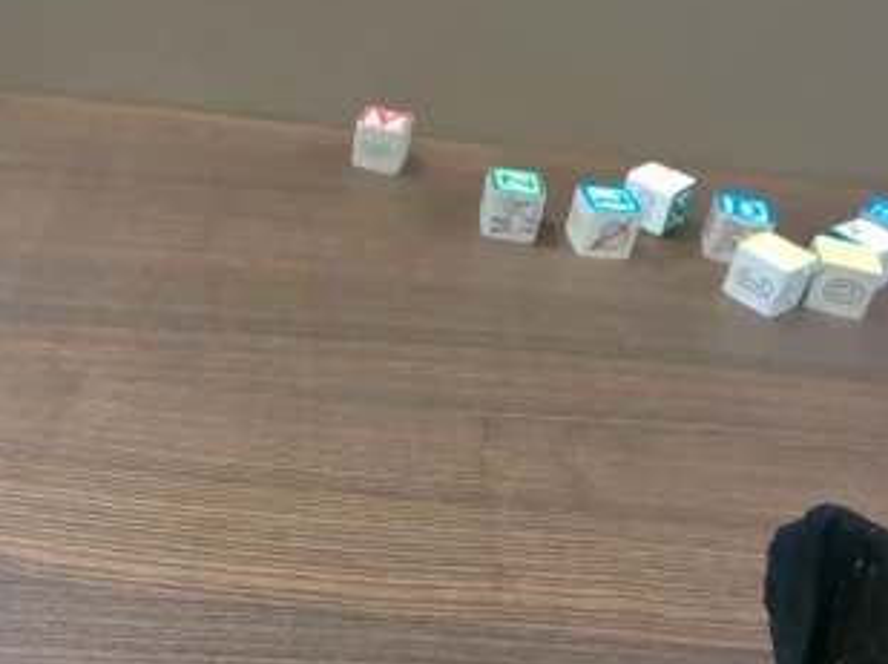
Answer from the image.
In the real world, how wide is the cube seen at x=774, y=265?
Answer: 0.038 meters or so.
